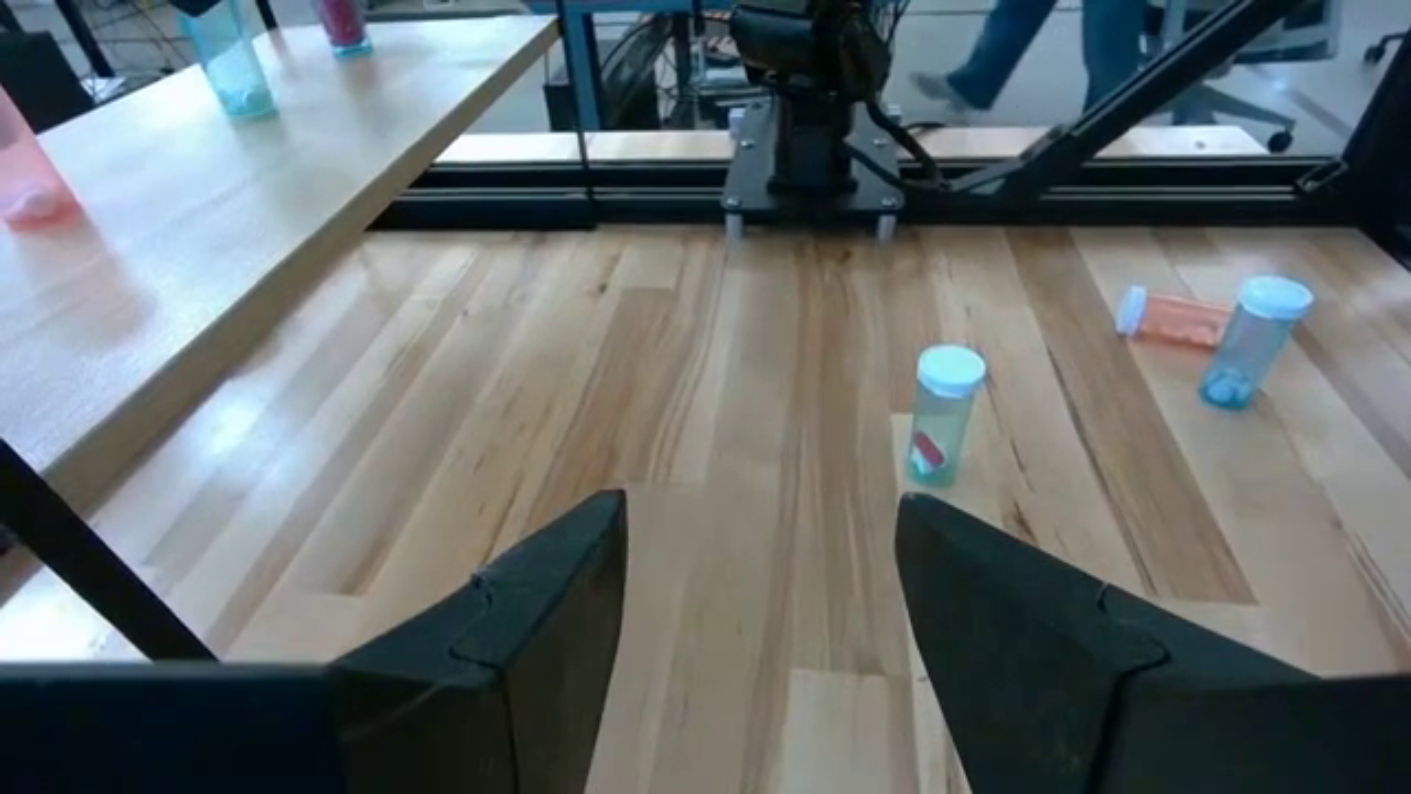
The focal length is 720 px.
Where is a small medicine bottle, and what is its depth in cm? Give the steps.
Pixel: (949, 365)
Endpoints: (914, 412), (969, 418)
Size in pixels = sqrt((969 - 914)**2 + (418 - 412)**2) = 55 px
Actual size ~ 2.2 cm
Depth = focal length * actual size / size in pixels = 720 * 2.2 / 55 = 28.8 cm
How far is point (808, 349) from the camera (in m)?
0.41
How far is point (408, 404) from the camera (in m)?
0.39
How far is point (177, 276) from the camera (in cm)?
21.4
